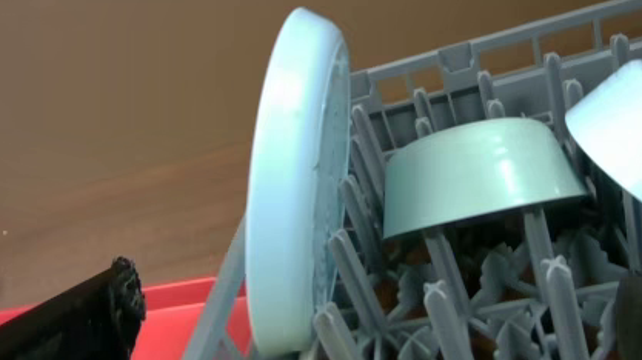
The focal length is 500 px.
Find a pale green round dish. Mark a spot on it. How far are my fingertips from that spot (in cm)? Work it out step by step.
Where the fingertips would meet: at (375, 292), depth ≈ 9.5 cm
Pale green round dish: at (485, 166), depth ≈ 25.5 cm
Forward = object depth − fingertip depth = 25.5 − 9.5 = 16.0 cm
Right of the fingertips ≈ 5.6 cm
Down from the fingertips ≈ -0.5 cm
Straight-line distance = √(forward² + right² + down²) = √(16.0² + 5.6² + (-0.5)²) = 17.0 cm
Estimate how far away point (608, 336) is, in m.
0.26
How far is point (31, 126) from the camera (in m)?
0.68
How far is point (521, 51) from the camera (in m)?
0.45
